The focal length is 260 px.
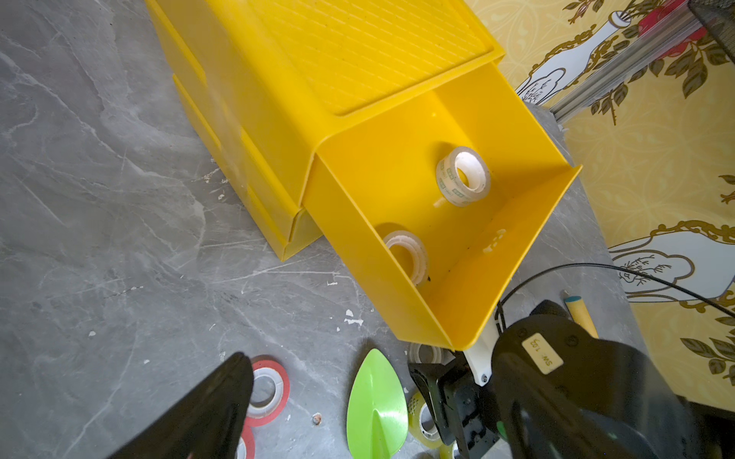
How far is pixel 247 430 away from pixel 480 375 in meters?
0.22

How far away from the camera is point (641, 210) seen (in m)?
0.57

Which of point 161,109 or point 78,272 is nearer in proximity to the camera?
point 78,272

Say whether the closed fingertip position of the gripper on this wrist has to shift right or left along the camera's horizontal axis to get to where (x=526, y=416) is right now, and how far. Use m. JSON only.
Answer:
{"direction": "right", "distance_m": 0.048}

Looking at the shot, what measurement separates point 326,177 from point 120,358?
0.859 ft

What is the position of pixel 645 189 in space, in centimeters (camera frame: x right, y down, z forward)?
(61.4, -6.8, 56.6)

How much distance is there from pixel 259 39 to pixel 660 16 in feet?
2.69

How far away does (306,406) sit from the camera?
0.871 feet

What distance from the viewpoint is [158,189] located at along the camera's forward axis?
11.16 inches

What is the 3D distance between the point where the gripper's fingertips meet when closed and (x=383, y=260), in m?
0.05

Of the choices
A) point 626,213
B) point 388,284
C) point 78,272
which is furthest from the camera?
point 626,213

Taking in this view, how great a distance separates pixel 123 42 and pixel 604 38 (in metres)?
0.86

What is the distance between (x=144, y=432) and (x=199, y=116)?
25.9 centimetres

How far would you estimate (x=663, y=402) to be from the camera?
0.12 meters

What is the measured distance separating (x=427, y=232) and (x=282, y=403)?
212 millimetres

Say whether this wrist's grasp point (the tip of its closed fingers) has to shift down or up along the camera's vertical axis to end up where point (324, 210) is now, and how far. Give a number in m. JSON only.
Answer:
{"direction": "up", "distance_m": 0.057}

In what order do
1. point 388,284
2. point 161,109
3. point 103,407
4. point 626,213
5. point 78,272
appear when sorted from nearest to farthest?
point 388,284, point 103,407, point 78,272, point 161,109, point 626,213

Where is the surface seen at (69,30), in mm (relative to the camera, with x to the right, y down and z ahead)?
(-357, -214, 305)

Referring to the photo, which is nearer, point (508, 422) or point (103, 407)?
point (508, 422)

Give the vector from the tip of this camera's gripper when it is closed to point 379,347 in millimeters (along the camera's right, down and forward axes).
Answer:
(13, 92, 218)

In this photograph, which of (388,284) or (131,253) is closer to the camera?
(388,284)

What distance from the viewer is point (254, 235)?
30.4 cm

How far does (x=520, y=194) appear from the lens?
0.24 meters

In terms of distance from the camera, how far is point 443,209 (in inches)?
8.65

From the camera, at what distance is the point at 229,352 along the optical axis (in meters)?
0.26

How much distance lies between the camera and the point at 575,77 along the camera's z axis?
0.64 m

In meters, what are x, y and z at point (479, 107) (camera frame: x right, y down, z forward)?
(0.102, -0.100, 0.236)
